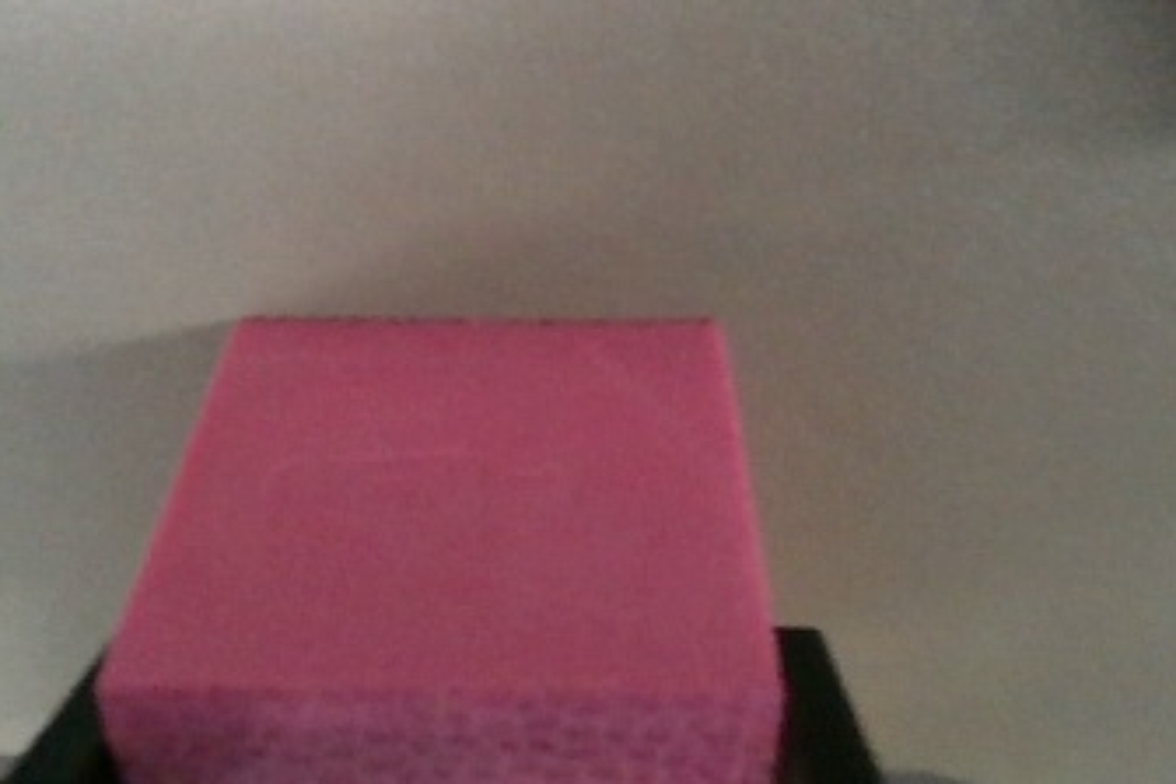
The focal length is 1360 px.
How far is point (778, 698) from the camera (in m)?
0.120
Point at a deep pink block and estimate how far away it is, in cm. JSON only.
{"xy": [442, 687], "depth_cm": 11.8}
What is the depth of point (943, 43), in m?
0.153
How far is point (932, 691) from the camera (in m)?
0.203
